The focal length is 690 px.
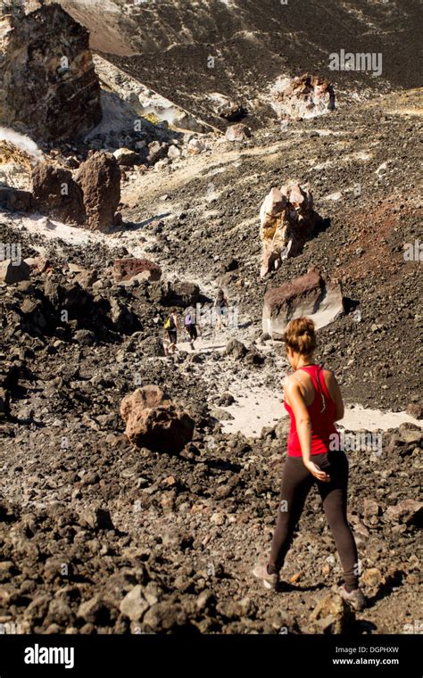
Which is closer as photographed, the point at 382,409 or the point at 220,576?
the point at 220,576

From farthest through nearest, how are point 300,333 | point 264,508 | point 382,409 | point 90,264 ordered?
point 90,264 > point 382,409 > point 264,508 > point 300,333

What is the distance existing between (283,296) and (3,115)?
1900 centimetres

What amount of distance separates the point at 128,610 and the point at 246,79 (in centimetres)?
4778

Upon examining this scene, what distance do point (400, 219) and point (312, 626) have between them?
37.6ft

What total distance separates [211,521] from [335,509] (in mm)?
2203

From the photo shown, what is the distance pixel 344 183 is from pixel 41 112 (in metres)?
15.9

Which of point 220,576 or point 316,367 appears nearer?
point 316,367

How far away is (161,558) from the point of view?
533 cm

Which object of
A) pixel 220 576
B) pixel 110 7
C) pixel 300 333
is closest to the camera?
pixel 300 333

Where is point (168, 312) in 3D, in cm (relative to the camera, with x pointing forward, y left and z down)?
(1427, 90, -55)

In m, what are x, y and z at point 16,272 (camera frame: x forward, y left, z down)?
(13.07, 3.70, -1.26)

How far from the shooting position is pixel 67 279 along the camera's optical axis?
14.9 metres

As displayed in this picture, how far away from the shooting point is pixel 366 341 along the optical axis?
38.8ft

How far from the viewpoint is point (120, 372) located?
11.1 meters

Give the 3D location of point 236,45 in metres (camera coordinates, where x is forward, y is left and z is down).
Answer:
(53.38, -1.97, -22.79)

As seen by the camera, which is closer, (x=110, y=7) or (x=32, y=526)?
(x=32, y=526)

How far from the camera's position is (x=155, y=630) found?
372cm

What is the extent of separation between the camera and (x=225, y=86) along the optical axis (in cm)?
4522

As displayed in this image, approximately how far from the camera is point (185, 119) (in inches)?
1374

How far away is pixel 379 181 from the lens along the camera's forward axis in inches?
651

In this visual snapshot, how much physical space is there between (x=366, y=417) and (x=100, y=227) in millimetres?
12197

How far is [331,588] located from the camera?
15.8ft
